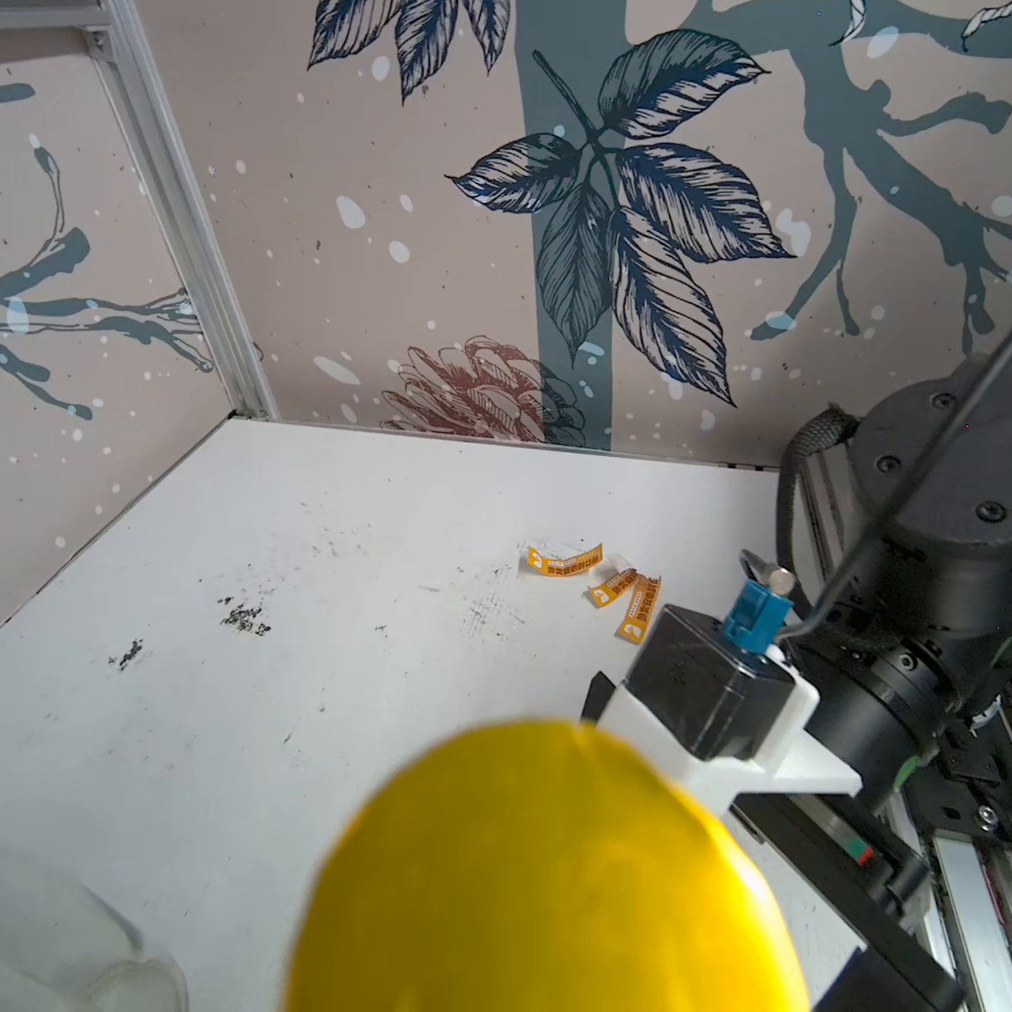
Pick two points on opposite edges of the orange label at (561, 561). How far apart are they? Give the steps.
Real size ≈ 6.8 cm
Edges: (528, 563), (602, 559)
Size in the image = sqrt((602 - 528)^2 + (563 - 559)^2) = 74 px
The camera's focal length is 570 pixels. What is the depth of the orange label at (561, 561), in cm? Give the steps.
Distance from the camera = focal length * real size / size in the image = 570 * 6.8 / 74 = 52.4 cm
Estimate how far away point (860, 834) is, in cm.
17.5
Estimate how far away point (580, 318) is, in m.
0.62
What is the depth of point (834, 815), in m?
0.18
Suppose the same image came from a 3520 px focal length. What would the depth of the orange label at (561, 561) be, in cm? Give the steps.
Distance from the camera = focal length * real size / size in the image = 3520 * 6.8 / 74 = 323.5 cm
